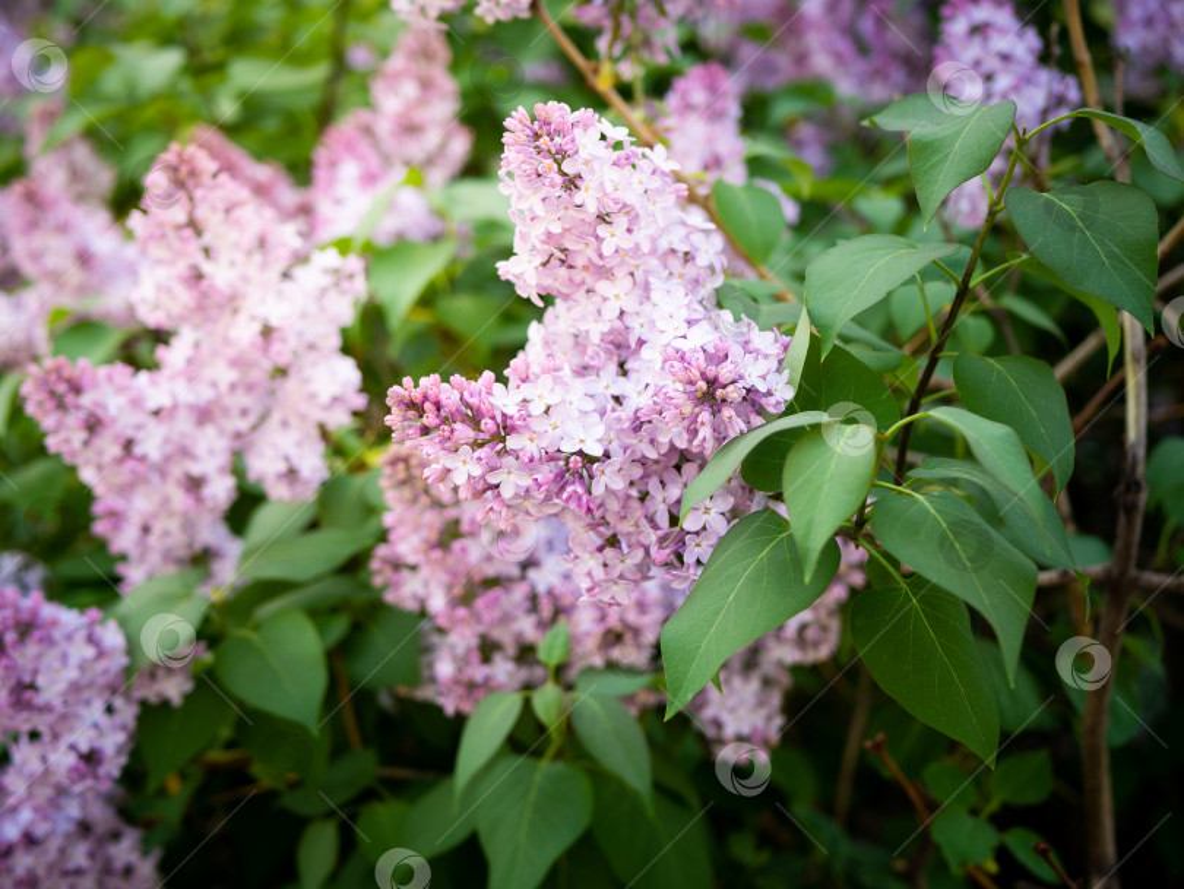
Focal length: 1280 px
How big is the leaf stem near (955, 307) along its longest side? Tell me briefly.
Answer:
12.5 centimeters, roughly.
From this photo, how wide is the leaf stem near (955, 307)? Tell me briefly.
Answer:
About 0.3 centimeters across.
